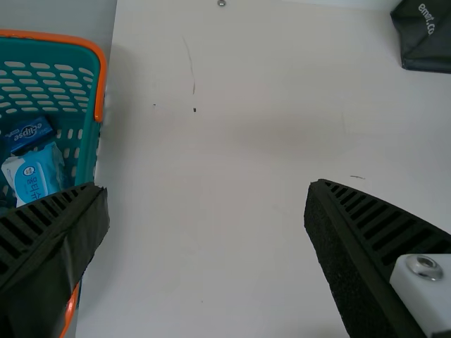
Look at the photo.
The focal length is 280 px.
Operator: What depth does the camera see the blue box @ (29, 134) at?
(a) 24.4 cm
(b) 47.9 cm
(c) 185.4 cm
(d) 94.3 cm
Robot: b
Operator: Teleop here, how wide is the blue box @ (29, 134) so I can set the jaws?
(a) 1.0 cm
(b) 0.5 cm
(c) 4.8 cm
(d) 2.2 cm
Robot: c
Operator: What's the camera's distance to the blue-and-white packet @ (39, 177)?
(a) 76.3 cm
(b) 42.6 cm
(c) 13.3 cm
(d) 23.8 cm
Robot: b
